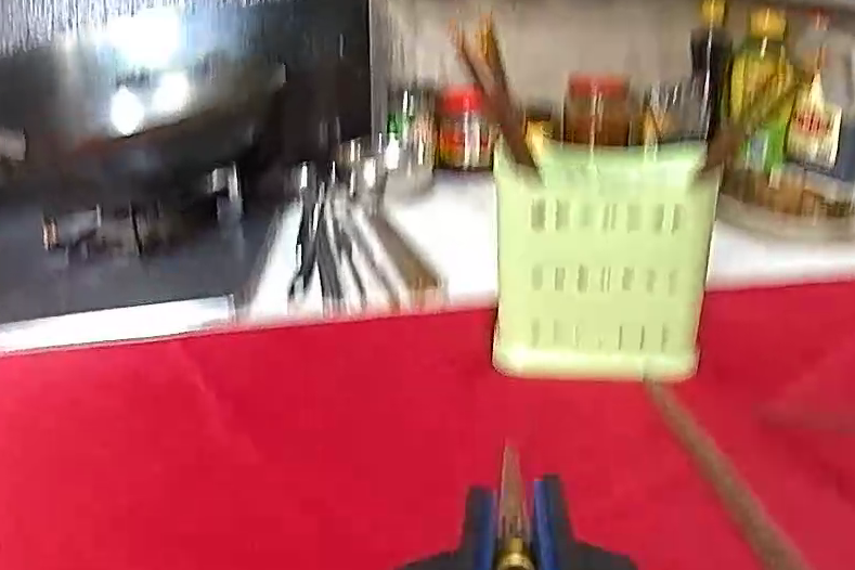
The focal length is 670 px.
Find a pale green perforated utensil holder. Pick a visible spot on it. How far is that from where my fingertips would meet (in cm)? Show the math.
Where the fingertips would meet: pixel (505, 519), depth ≈ 13.1 cm
Pale green perforated utensil holder: pixel (601, 243), depth ≈ 40.3 cm
Forward = object depth - fingertip depth = 40.3 - 13.1 = 27.2 cm
Right of the fingertips ≈ 5.8 cm
Down from the fingertips ≈ -9.7 cm
Total distance = √(forward² + right² + down²) = √(27.2² + 5.8² + (-9.7)²) = 29.5 cm
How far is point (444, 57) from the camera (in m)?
0.843
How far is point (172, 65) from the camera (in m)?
0.762
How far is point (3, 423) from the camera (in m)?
0.373
